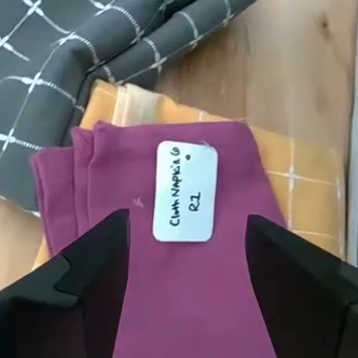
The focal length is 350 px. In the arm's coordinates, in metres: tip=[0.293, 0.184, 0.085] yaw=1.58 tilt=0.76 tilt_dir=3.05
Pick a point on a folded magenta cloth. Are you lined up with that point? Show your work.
Folded magenta cloth: pixel (186, 282)
Where the gripper would land if it went straight down: (162, 258)
Error right in the image ≈ 0.014 m
Error up in the image ≈ -0.011 m
Image right, in the arm's axes = (cos(yaw), sin(yaw)) = (cos(1.58), sin(1.58)) = (-0.009, 1.000)
Image up, in the arm's axes = (-sin(yaw), cos(yaw)) = (-1.000, -0.009)
Move = error right × image right + error up × image up = 0.014 × (-0.009, 1.000) + (-0.011) × (-1.000, -0.009) = (0.011, 0.014) m
New position = tip + move = (0.293, 0.184) + (0.011, 0.014) = (0.304, 0.198) m
Length of the move = √(0.011² + 0.014²) = 0.018 m
Lined up (within 0.02 m)? 0.018 < 0.02, so yes
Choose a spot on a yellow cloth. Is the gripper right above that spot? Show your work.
Yellow cloth: pixel (301, 175)
Where the gripper would land if it went straight down: (162, 258)
Error right in the image ≈ 0.094 m
Error up in the image ≈ 0.057 m
Image right, in the arm's axes = (cos(yaw), sin(yaw)) = (cos(1.58), sin(1.58)) = (-0.009, 1.000)
Image up, in the arm's axes = (-sin(yaw), cos(yaw)) = (-1.000, -0.009)
Move = error right × image right + error up × image up = 0.094 × (-0.009, 1.000) + 0.057 × (-1.000, -0.009) = (-0.058, 0.093) m
New position = tip + move = (0.293, 0.184) + (-0.058, 0.093) = (0.235, 0.277) m
Length of the move = √((-0.058)² + 0.093²) = 0.110 m
Lined up (within 0.02 m)? 0.110 ≥ 0.02, so no
